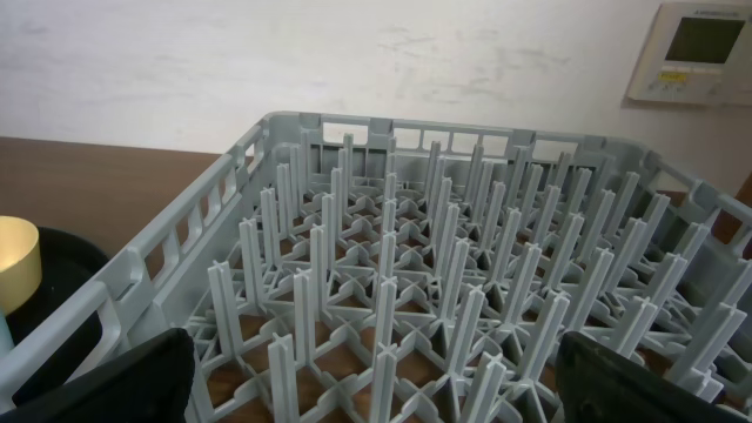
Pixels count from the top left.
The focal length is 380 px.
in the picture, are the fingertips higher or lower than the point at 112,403 The fingertips are higher in the picture.
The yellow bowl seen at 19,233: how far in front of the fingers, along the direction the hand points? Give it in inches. Looks like 8.6in.
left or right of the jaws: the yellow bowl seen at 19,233 Left, as far as I can tell.
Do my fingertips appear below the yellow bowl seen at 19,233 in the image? Yes.
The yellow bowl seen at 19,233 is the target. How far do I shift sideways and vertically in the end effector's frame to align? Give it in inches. Shift 12.2in left and 3.3in down.
